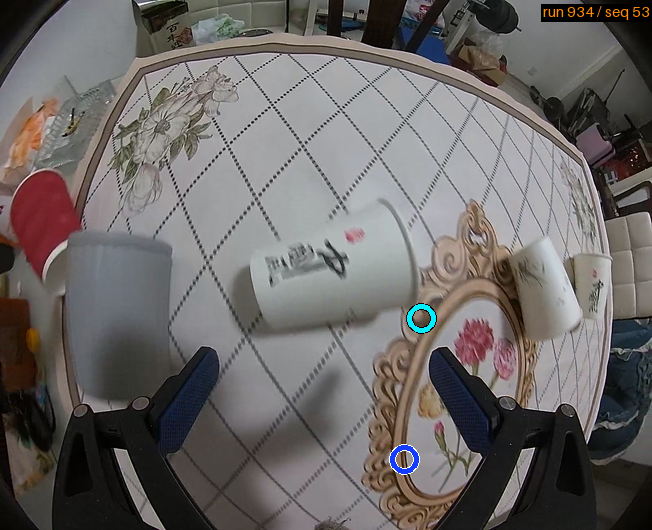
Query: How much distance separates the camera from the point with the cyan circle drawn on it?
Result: I'd say 20.2 cm.
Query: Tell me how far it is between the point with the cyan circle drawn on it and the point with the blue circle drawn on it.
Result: I'd say 14.1 cm.
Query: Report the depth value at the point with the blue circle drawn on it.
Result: Approximately 18.6 cm.
